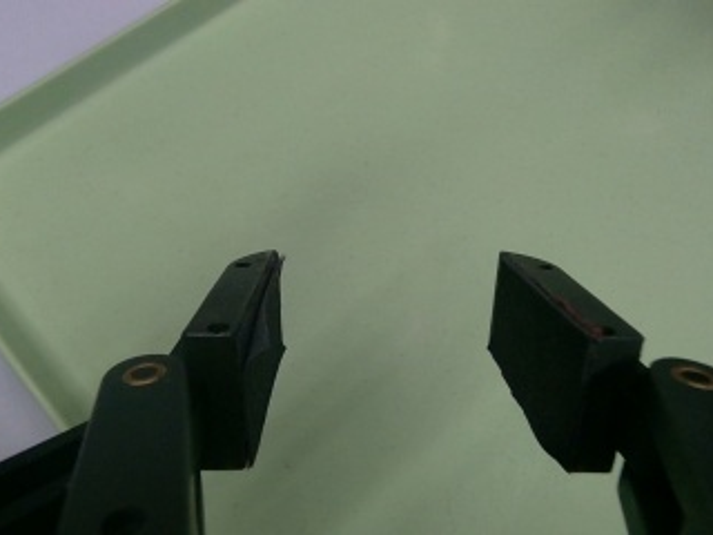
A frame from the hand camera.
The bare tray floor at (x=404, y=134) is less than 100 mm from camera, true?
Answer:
No.
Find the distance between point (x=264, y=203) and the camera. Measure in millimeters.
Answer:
213 mm.
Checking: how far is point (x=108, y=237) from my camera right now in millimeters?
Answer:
199 mm.
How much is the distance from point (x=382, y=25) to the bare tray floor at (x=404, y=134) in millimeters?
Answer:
65 mm.
